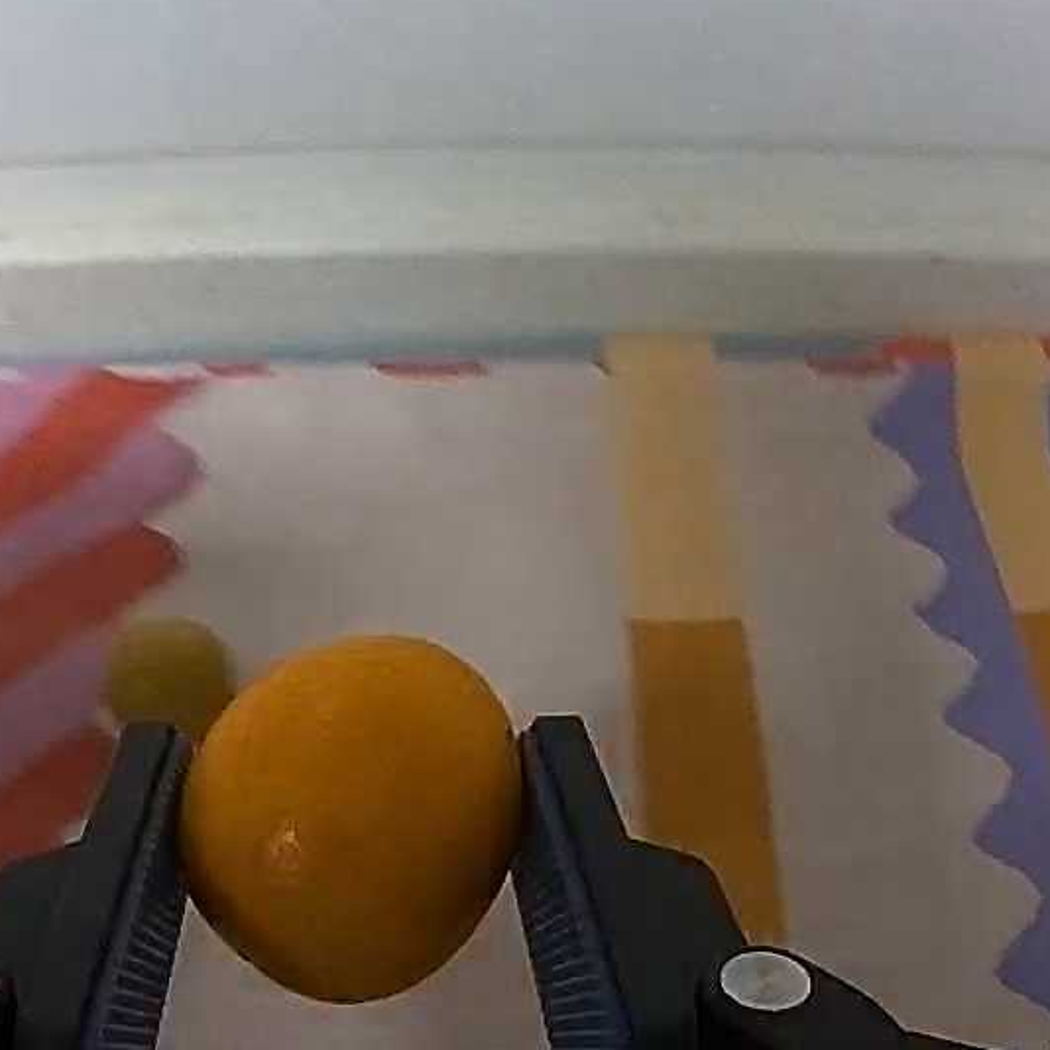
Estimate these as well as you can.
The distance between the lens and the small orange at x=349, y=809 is 10.4cm.
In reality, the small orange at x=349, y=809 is 3.1cm wide.
